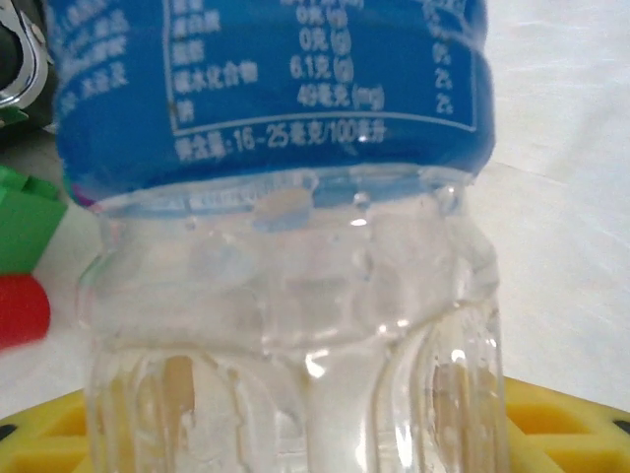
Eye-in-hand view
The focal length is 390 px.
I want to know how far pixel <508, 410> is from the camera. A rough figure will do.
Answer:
7cm.
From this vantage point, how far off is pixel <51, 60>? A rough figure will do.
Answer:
12cm.
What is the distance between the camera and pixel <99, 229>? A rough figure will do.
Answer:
14cm.
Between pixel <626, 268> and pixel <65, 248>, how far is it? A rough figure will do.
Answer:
21cm.
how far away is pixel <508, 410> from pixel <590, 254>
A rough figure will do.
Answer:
11cm.
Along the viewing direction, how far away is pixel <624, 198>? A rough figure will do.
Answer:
15cm.
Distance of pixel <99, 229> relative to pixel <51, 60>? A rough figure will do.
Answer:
6cm.
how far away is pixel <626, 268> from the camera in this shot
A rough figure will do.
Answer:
15cm.
